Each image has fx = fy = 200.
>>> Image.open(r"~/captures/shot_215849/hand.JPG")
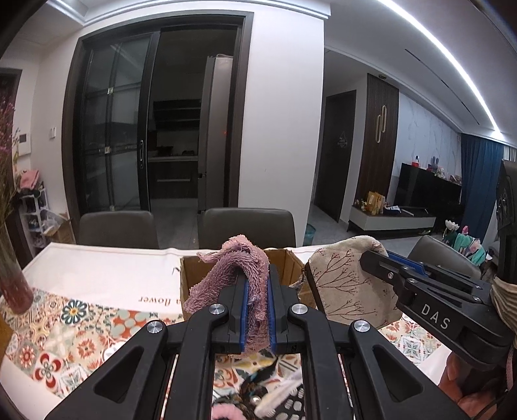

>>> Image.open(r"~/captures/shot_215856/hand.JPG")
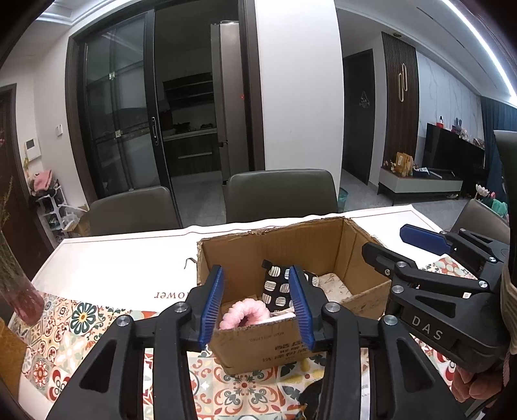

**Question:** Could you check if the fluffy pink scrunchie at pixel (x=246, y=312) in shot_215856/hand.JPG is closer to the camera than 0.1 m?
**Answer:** No.

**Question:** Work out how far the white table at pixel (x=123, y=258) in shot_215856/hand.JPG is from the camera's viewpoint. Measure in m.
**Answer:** 0.46

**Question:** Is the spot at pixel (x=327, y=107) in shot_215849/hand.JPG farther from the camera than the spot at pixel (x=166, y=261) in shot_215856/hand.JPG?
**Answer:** Yes.

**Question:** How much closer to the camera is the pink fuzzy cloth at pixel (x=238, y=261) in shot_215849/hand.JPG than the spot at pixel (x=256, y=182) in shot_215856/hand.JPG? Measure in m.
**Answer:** 0.52

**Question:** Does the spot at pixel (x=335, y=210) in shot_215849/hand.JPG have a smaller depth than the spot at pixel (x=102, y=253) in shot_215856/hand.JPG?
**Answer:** No.

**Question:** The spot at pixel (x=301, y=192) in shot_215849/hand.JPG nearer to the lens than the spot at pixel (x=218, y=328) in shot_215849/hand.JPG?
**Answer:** No.

